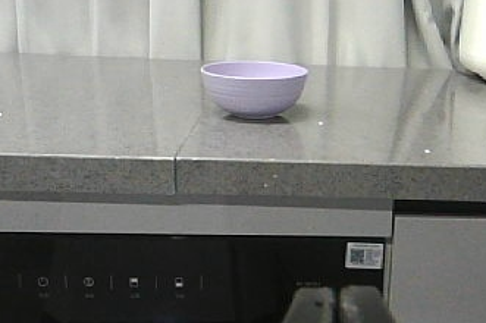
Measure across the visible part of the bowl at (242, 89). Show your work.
Real size ≈ 11.7 cm
Edge pixels: (206, 89), (303, 89)
Size in the image = 303 - 206 = 97 px
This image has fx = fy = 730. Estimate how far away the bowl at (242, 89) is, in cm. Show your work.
Distance = focal length * real size / size in the image = 730 * 11.7 / 97 = 88.1 cm
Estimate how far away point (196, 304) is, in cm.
79.8
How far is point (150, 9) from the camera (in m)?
1.314
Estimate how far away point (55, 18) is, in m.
1.320
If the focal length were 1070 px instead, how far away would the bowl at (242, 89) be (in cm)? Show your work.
Distance = focal length * real size / size in the image = 1070 * 11.7 / 97 = 129.1 cm
